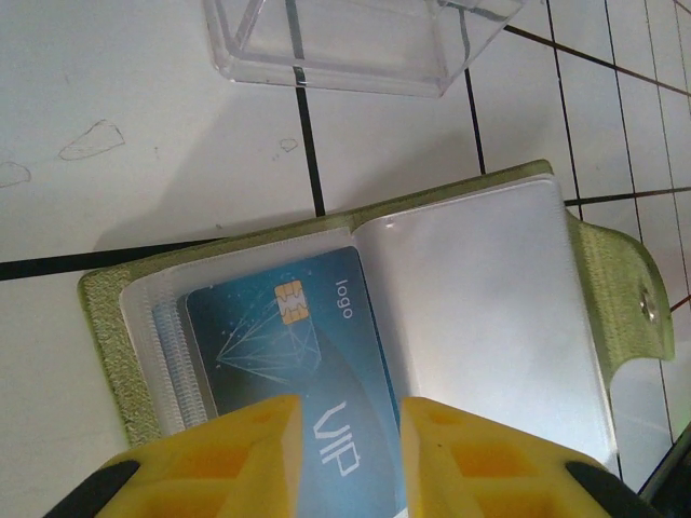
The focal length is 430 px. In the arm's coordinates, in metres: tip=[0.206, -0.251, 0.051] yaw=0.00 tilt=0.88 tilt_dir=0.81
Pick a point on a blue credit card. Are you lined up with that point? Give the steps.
Blue credit card: pixel (286, 356)
Where the gripper would land if lowered vertically: (282, 398)
Error right in the picture ~ 0.001 m
Error up in the picture ~ 0.011 m
Picture right, in the arm's axes = (cos(yaw), sin(yaw)) = (cos(0.00), sin(0.00)) = (1.000, 0.000)
Picture up, in the arm's axes = (-sin(yaw), cos(yaw)) = (0.000, 1.000)
Move = error right * picture right + error up * picture up = 0.001 * (1.000, 0.000) + 0.011 * (0.000, 1.000) = (0.001, 0.011) m
Goal = tip + move = (0.206, -0.251) + (0.001, 0.011) = (0.207, -0.240) m
Length of the move = sqrt(0.001**2 + 0.011**2) = 0.011 m
Lined up (within 0.02 m)? 0.011 < 0.02, so yes
